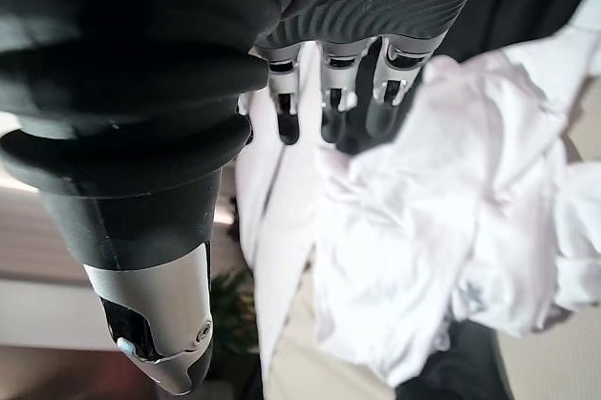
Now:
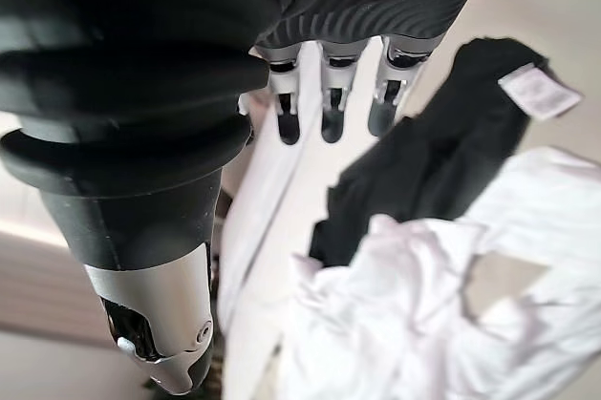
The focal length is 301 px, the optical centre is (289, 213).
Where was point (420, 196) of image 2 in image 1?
[494, 22]
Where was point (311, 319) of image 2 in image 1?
[349, 213]
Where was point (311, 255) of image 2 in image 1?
[339, 148]
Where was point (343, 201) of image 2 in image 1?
hidden
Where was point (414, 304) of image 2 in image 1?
[491, 165]
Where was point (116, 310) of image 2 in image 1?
on the gripper
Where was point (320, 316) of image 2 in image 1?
[360, 208]
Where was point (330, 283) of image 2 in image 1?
[368, 168]
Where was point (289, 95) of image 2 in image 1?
on the gripper
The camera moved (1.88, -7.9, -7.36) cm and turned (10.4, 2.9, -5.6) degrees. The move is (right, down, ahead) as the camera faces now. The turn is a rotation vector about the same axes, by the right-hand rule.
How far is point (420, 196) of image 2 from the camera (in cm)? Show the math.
Match in image 1: (494, 22)
Lens distortion: small
With the camera's turn undone = (494, 22) rotated by (-10.4, -2.9, 5.6) degrees = (470, 113)
Parallax in y = 113 - 196 = -83 px
Pixels from centre = 113 - 213 = -100 px
Depth = (focal length * move down - pixels from centre * move ahead) / parallax = (301 * (-7.9) - (-100) * (-7.36)) / (-83) = (-2377.9 - 736) / (-83) = -3113.9 / (-83) = 37.5 cm
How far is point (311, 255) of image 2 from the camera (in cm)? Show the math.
Match in image 1: (339, 148)
Lens distortion: small
With the camera's turn undone = (339, 148) rotated by (-10.4, -2.9, 5.6) degrees = (326, 208)
Parallax in y = 208 - 255 = -47 px
Pixels from centre = 208 - 213 = -5 px
Depth = (focal length * move down - pixels from centre * move ahead) / parallax = (301 * (-7.9) - (-5) * (-7.36)) / (-47) = (-2377.9 - 36.8) / (-47) = -2414.7 / (-47) = 51.4 cm
